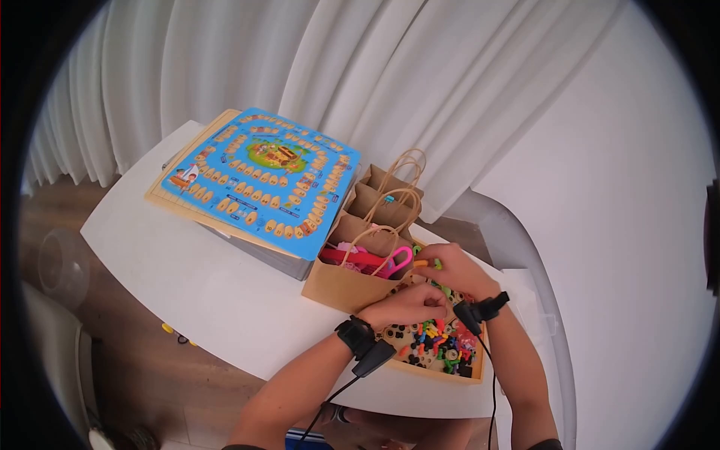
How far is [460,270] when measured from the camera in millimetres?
379

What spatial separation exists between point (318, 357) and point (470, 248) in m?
1.578

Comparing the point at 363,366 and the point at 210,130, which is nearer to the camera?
the point at 363,366

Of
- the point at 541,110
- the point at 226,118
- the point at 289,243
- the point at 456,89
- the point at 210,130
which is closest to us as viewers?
the point at 289,243

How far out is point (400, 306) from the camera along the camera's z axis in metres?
0.339

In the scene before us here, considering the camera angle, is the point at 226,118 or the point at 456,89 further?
the point at 456,89

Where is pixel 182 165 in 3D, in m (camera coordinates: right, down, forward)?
(-0.308, -0.119, 0.273)

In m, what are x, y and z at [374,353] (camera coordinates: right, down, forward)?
(0.008, 0.173, 0.315)

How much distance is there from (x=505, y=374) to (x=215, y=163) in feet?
1.968

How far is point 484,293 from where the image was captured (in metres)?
0.352

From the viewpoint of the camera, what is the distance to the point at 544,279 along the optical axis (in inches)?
50.17

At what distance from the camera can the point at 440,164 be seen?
905 millimetres

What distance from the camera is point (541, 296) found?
1291mm

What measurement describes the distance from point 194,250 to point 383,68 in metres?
0.693

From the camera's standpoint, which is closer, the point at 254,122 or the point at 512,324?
the point at 512,324

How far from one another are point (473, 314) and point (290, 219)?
34.3 centimetres

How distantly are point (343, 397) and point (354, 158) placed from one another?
459mm

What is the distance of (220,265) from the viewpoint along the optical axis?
0.359m

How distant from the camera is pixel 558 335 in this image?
3.606 feet

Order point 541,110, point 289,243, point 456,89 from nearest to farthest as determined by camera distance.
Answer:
point 289,243 → point 456,89 → point 541,110

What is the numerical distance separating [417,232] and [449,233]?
1064 millimetres

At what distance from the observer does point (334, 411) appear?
27.96 inches

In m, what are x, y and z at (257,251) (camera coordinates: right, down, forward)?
(-0.194, 0.024, 0.366)
